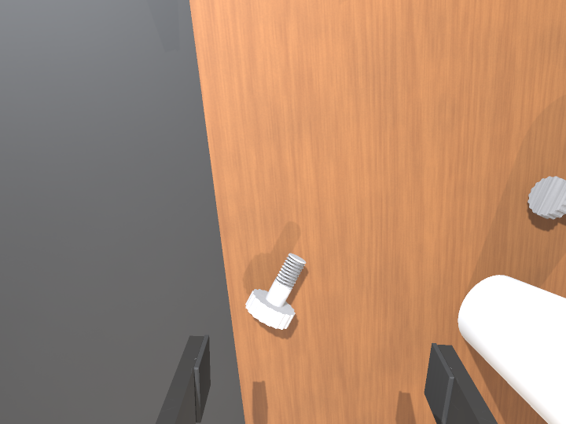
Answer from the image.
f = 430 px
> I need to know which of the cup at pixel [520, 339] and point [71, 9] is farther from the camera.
the cup at pixel [520, 339]
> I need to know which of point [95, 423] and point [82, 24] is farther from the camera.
point [95, 423]
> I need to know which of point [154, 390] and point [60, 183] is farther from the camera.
point [154, 390]
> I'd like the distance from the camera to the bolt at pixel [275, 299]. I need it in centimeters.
21.1 cm
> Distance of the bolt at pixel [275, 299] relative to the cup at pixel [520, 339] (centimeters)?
12.8 cm
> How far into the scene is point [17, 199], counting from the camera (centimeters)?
18.2 cm
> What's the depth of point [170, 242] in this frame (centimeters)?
20.6 cm
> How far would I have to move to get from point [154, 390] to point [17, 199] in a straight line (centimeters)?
11.5 cm
